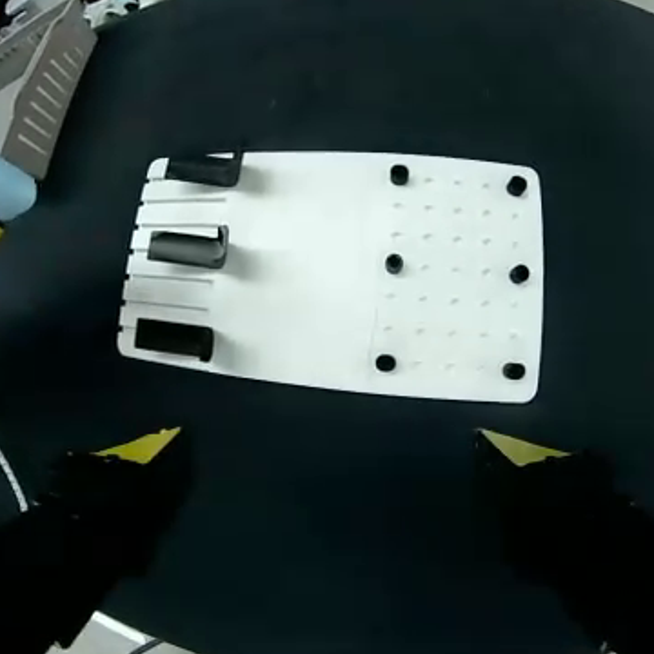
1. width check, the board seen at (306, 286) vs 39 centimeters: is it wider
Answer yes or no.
No.
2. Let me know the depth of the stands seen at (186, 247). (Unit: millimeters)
233 millimeters.
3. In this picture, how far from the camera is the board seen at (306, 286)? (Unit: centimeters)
24.4 centimeters.
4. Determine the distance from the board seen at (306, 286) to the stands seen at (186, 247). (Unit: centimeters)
8.2 centimeters.
